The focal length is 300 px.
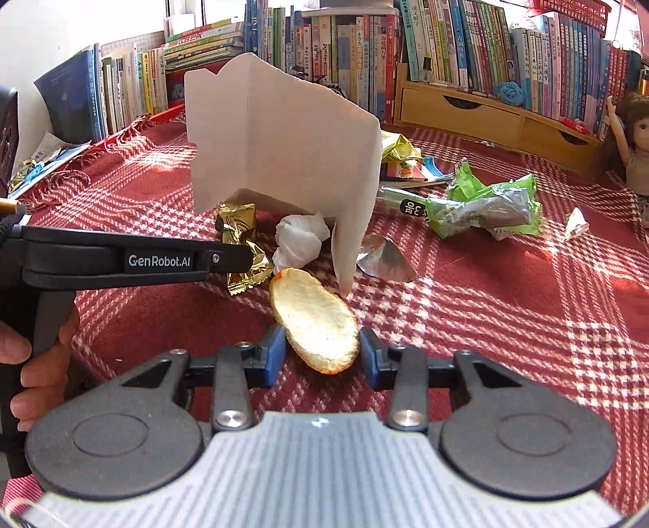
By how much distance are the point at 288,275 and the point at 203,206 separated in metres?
0.102

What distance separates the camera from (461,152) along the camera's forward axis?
1.372 feet

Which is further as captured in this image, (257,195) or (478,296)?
(257,195)

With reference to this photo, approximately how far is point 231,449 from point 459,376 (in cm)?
6.4

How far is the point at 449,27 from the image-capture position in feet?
1.414

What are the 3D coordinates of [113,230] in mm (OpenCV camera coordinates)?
(-221, -31, 266)

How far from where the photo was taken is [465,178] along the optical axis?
0.245 meters

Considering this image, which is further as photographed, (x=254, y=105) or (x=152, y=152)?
(x=152, y=152)

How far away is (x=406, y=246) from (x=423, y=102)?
0.412 metres

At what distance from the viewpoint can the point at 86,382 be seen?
14.7cm

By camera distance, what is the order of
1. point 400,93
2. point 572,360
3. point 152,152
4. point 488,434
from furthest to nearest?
point 400,93, point 152,152, point 572,360, point 488,434

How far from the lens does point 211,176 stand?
0.679 ft

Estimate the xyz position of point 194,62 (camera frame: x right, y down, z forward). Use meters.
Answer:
(-0.311, -0.479, 0.577)

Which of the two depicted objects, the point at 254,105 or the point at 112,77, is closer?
the point at 254,105

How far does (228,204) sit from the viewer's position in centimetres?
22.4

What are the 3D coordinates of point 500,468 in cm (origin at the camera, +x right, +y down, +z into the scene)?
(3.1, 3.7, 3.7)

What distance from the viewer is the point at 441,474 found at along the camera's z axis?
3.9cm

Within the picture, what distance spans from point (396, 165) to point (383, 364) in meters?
0.254

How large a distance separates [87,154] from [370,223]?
0.499 metres

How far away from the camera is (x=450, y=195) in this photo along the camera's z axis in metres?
0.258

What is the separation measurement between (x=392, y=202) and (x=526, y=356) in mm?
172

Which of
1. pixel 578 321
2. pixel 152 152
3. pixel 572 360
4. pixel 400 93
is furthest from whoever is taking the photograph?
pixel 400 93

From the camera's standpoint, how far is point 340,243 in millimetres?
203
